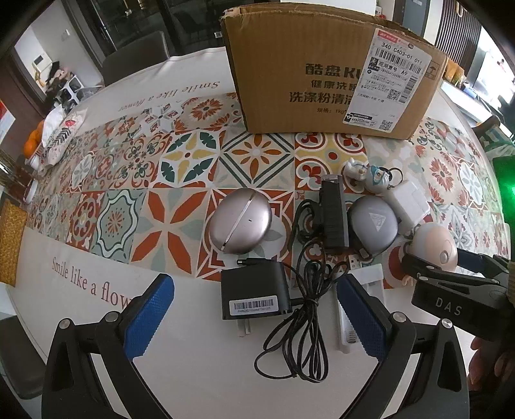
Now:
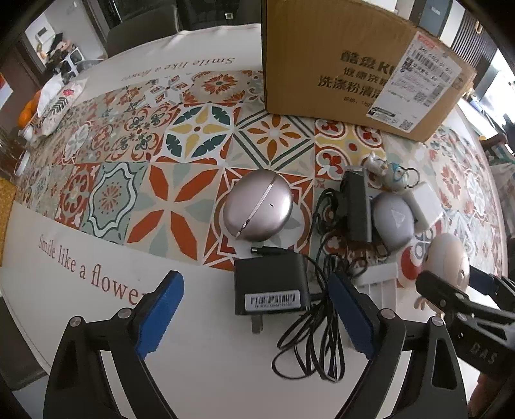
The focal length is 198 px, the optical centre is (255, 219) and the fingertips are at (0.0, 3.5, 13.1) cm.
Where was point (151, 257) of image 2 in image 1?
[152, 273]
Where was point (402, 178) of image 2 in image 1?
[382, 180]
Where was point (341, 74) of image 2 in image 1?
[310, 87]
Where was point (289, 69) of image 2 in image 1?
[259, 90]
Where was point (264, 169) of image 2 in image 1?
[245, 188]
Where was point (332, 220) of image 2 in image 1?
[311, 229]
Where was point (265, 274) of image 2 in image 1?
[246, 282]
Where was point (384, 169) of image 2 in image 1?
[362, 173]
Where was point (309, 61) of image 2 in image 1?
[277, 80]
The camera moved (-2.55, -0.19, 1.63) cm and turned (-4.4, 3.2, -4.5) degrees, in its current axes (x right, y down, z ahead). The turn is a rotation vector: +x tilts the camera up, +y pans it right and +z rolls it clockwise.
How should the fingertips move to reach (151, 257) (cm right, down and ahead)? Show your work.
Match in image 1: (152, 273)
Lens distortion: too large to triangulate
Estimated depth ≈ 16.8 cm
Right of the camera ≈ -9.9 cm
Down from the camera ≈ 3.7 cm
From the fingertips = (right, down, depth) - fingertips = (-9.9, 3.7, 16.8) - (0.0, 3.5, 13.1) = (-9.9, 0.2, 3.7) cm
If I closed now, would that point be between the fingertips? no
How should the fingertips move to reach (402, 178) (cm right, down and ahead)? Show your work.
Match in image 1: (382, 180)
Lens distortion: too large to triangulate
Estimated depth ≈ 15.5 cm
Right of the camera ≈ 14.6 cm
Down from the camera ≈ -4.0 cm
From the fingertips = (right, down, depth) - fingertips = (14.6, -4.0, 15.5) - (0.0, 3.5, 13.1) = (14.6, -7.5, 2.4) cm
If I closed now, would that point be between the fingertips? no
